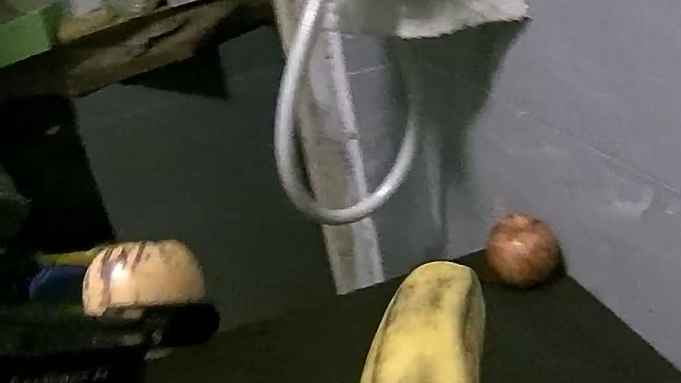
If the image were spun a whole turn in its own plane, would the reddish apple at [523, 250] lie to the right or left of the striped melon at [145, 277]?
right
Looking through the back of a transparency of this image, is the striped melon at [145, 277] on the left or right of the reddish apple at [523, 250]?
right
